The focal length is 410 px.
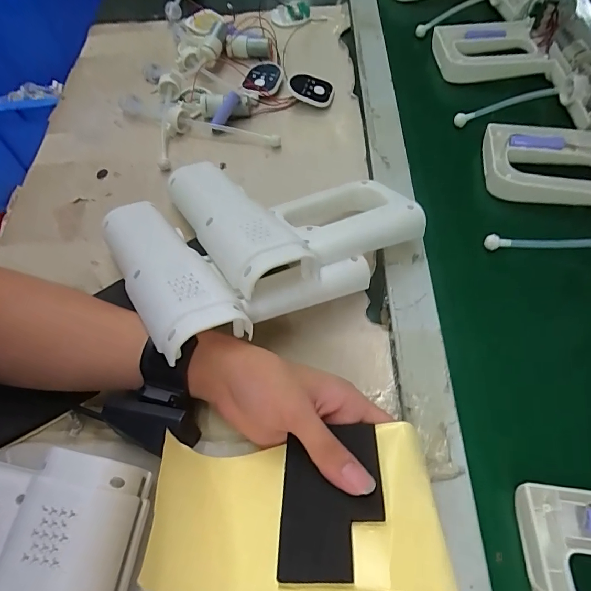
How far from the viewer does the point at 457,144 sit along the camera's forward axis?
1.681ft

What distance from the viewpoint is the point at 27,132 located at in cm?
70.4

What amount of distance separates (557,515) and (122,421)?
305mm

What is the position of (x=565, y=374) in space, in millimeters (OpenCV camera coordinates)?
(274, 81, 415)

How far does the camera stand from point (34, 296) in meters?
0.327

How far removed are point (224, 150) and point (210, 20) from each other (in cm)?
22.8

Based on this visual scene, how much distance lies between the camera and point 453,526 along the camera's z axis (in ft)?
0.929

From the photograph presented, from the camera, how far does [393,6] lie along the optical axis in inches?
24.80

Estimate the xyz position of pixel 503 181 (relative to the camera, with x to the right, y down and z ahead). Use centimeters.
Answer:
(21.2, -11.6, 41.7)

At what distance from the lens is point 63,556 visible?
22.9 cm

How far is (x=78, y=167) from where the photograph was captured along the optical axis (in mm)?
480

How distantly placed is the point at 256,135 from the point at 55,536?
0.420 m

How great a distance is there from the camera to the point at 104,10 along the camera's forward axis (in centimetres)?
67.7

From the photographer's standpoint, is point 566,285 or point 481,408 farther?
point 481,408

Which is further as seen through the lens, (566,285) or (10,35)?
(10,35)

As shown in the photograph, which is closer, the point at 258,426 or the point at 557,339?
the point at 258,426

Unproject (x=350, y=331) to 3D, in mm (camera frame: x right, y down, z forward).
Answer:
(50, 33, 368)

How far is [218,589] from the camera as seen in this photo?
212mm

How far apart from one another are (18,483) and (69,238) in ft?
0.831

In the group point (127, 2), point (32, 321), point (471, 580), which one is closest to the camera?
point (471, 580)

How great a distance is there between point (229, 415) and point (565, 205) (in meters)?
0.377

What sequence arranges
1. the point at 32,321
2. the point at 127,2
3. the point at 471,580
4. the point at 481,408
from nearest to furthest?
the point at 471,580
the point at 32,321
the point at 481,408
the point at 127,2

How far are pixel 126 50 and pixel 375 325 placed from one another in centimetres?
52.7
